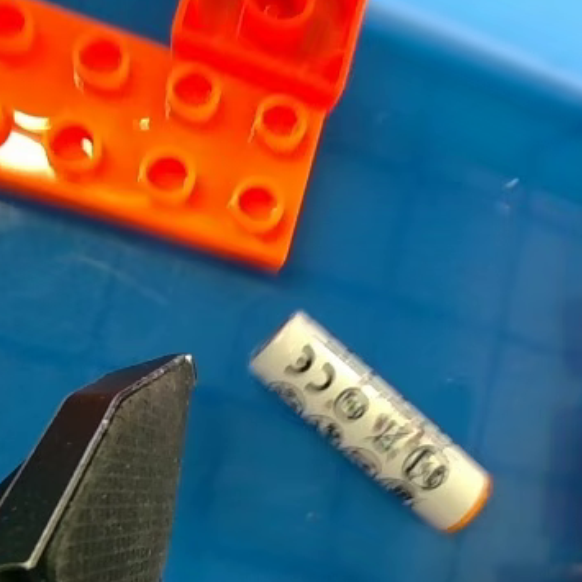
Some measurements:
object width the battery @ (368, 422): 1.5 cm.
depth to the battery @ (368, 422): 11.8 cm.
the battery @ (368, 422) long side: 5.1 cm.
